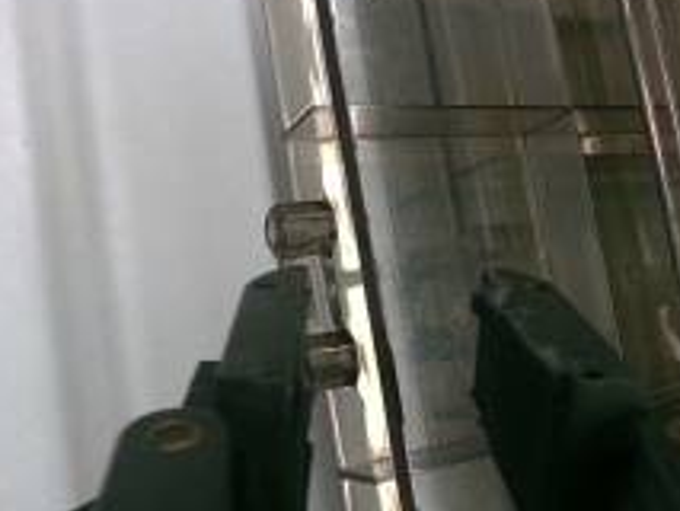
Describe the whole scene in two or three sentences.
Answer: Two black gripper jaws reach in from the bottom of the view, one on each side of a dark, slanting edge. Behind them is a transparent, brownish-grey plastic container with visible dividing lines and two short cylindrical knobs along its left side. A plain, pale grey surface fills the left of the view.
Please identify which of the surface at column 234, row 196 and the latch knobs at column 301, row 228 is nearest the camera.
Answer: the latch knobs at column 301, row 228
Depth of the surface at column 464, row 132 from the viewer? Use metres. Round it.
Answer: 0.20 m
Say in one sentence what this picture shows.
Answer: A robot gripper's two dark jaws are open in front of a clear, smoky-tinted plastic container with two small knobs on its edge.
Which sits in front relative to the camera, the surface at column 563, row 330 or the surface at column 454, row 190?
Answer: the surface at column 563, row 330
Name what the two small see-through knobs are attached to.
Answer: The edge of the clear plastic container
